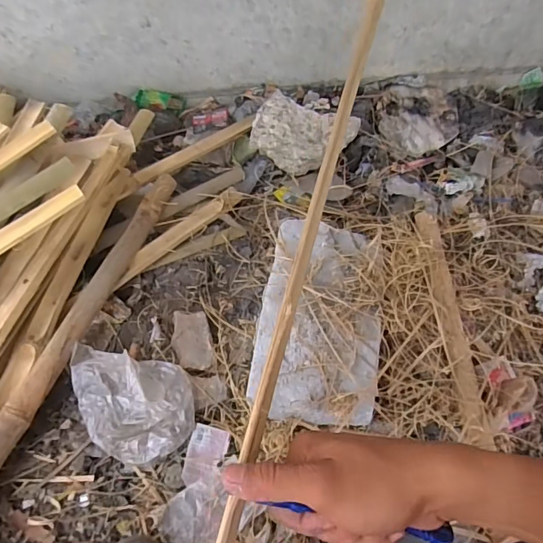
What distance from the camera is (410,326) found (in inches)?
28.08

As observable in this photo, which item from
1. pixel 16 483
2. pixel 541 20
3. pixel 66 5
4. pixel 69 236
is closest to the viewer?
pixel 16 483

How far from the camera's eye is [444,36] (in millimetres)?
1045

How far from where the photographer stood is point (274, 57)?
1022 mm

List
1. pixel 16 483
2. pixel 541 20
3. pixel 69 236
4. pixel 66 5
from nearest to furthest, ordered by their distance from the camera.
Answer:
pixel 16 483
pixel 69 236
pixel 66 5
pixel 541 20

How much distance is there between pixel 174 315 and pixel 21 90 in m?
0.65

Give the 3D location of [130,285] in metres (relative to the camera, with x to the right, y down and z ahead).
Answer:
(-0.267, 0.027, 0.837)

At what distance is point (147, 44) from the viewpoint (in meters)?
0.95

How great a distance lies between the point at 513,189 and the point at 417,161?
0.22 m

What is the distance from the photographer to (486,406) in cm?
68.3

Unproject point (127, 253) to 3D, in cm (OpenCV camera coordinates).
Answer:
(-26.6, -3.3, 81.9)

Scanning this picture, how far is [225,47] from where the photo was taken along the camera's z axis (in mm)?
987

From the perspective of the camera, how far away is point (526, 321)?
2.648 ft

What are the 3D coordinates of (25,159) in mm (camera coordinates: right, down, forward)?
(-408, -186, 735)

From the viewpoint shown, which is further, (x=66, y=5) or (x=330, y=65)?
(x=330, y=65)

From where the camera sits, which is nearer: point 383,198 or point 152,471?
point 152,471

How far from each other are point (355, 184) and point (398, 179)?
0.10 metres

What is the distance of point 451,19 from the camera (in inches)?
39.86

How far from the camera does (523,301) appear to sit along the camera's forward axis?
2.742ft

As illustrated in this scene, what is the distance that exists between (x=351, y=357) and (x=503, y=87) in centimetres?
93.0

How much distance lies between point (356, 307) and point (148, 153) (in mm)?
609

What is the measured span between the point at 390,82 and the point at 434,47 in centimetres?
12.4

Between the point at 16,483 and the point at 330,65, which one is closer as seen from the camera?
the point at 16,483
